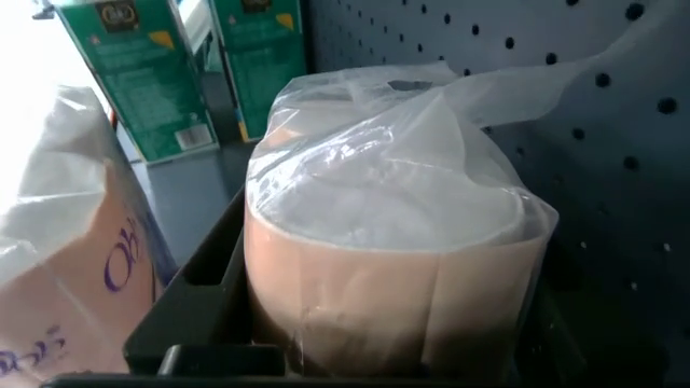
<question>Which of the two, the spot at (206,287) or the spot at (584,98), is further from the camera? Answer in a sentence.</question>
<answer>I'd go with the spot at (584,98).</answer>
<question>Find out if the spot at (622,30) is farther than 7.8 in from the camera
Return a boolean.</question>
<answer>False</answer>
<question>Identify the one closer to the camera: the spot at (532,24) or the spot at (101,183). Tell me briefly.</question>
<answer>The spot at (101,183).</answer>
<question>is the spot at (92,129) closer than 15 in to the camera
Return a boolean.</question>
<answer>True</answer>
